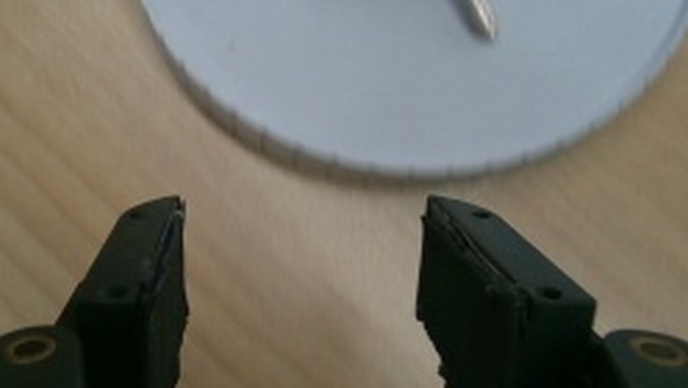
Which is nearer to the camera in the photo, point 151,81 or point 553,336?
point 553,336

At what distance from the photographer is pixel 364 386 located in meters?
0.161

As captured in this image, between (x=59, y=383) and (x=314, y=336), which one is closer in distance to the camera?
(x=59, y=383)

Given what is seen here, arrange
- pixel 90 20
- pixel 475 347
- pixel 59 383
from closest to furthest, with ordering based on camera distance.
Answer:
pixel 59 383 → pixel 475 347 → pixel 90 20

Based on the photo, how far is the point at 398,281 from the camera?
16.9cm

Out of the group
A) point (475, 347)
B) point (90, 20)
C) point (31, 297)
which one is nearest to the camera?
point (475, 347)

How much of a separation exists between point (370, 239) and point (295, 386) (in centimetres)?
4.5

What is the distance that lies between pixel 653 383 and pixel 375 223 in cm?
10.8

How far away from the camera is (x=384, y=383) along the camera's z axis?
0.531 feet

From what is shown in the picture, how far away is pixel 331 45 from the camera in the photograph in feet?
0.563

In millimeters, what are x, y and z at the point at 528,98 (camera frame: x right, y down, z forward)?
(49, -26, 174)

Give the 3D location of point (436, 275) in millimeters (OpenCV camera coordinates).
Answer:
(14, 13, 100)

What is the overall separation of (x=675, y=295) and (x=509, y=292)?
4.75 inches

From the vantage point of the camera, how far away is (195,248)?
16.5 centimetres

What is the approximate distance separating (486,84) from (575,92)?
2.4cm

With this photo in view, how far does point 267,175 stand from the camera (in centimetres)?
17.2

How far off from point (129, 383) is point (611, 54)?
0.160 metres

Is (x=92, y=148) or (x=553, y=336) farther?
(x=92, y=148)

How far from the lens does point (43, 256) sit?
159 mm

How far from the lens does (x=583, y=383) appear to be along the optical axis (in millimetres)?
77

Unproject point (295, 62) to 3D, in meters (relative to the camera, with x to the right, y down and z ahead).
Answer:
(-0.014, -0.037, 0.169)

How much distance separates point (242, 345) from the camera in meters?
0.160

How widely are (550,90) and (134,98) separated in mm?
118
